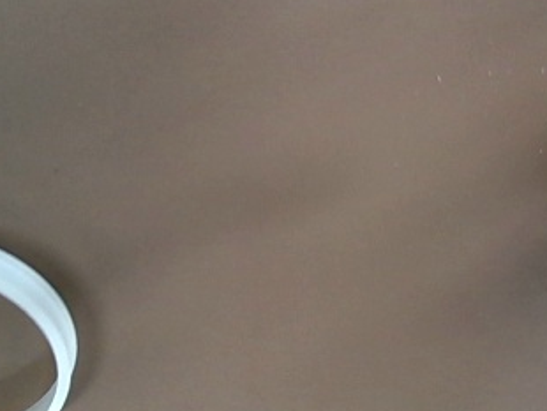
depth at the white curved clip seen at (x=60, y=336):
42.5 cm
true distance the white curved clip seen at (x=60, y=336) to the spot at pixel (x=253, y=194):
14.1 cm
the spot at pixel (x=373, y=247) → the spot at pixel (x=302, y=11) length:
15.4 cm
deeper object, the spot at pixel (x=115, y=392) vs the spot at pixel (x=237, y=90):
the spot at pixel (x=115, y=392)
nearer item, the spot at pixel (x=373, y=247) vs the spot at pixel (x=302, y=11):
the spot at pixel (x=302, y=11)
